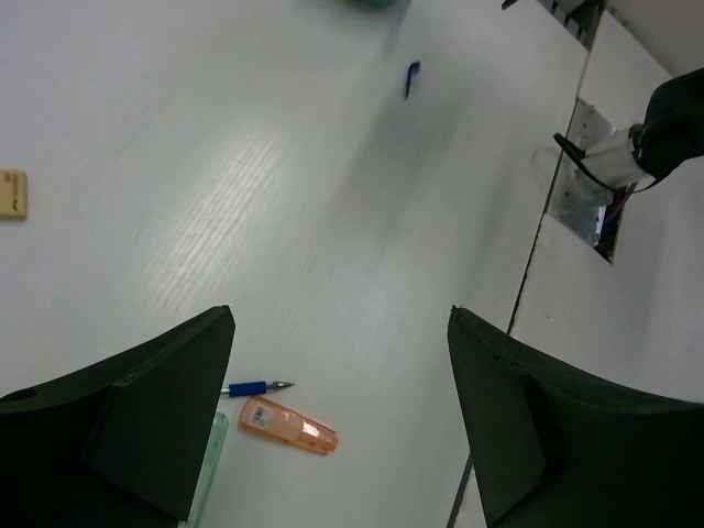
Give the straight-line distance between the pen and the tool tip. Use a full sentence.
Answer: The distance separating the pen from the fingertips is 22.7 cm.
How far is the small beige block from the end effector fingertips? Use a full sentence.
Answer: From the fingertips, the distance to the small beige block comes to 28.8 cm.
